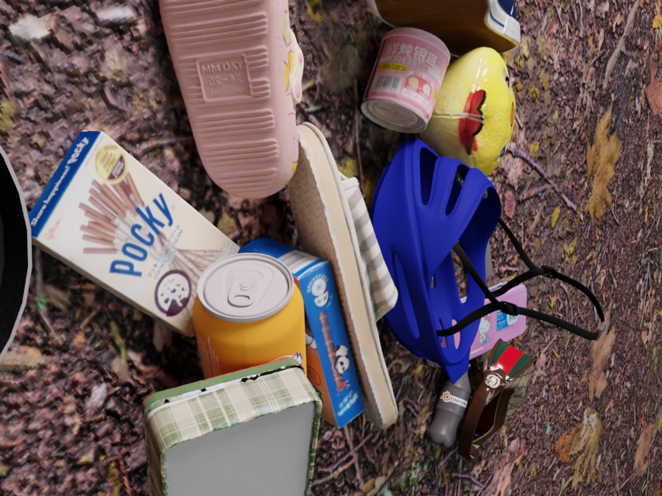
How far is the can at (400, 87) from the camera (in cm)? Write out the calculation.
Edges: (422, 30), (389, 129)
True span: about 9.9 cm
Span in pixels = sqrt((422 - 389)^2 + (129 - 30)^2) = 104 px
Focal length: about 710 px
Depth = focal length * true span / span in pixels = 710 * 9.9 / 104 = 67.6 cm
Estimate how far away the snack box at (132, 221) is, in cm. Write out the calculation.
Edges: (70, 146), (235, 253)
True span: about 13.7 cm
Span in pixels = sqrt((235 - 70)^2 + (253 - 146)^2) = 197 px
Depth = focal length * true span / span in pixels = 710 * 13.7 / 197 = 49.4 cm
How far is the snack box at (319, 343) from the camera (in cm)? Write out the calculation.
Edges: (261, 237), (354, 418)
True span: about 17.0 cm
Span in pixels = sqrt((354 - 261)^2 + (418 - 237)^2) = 203 px
Depth = focal length * true span / span in pixels = 710 * 17.0 / 203 = 59.5 cm
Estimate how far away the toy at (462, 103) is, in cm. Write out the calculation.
Edges: (498, 52), (454, 159)
True span: about 12.1 cm
Span in pixels = sqrt((498 - 454)^2 + (159 - 52)^2) = 116 px
Depth = focal length * true span / span in pixels = 710 * 12.1 / 116 = 74.1 cm
